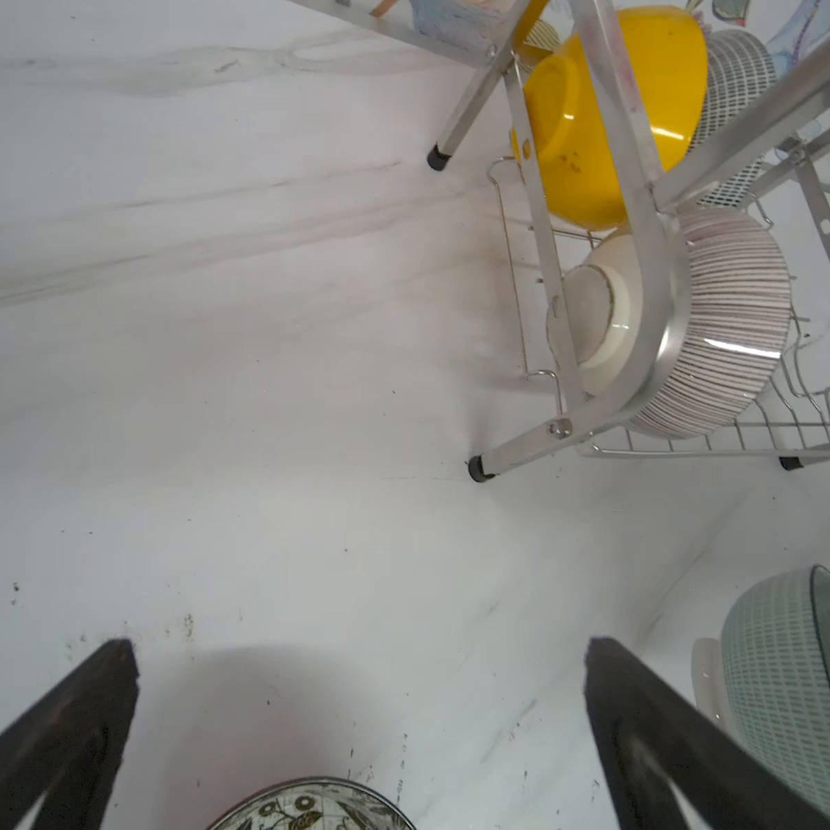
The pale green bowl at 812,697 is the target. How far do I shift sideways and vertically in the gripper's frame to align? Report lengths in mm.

right: 175 and down: 88

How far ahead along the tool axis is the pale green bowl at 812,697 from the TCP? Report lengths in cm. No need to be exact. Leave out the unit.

5

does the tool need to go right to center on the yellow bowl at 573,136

Yes.

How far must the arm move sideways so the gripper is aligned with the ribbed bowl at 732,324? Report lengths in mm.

right: 160

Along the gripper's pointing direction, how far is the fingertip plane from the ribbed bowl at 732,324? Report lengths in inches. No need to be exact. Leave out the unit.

5

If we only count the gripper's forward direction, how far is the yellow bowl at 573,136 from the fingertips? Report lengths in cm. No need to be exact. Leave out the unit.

22

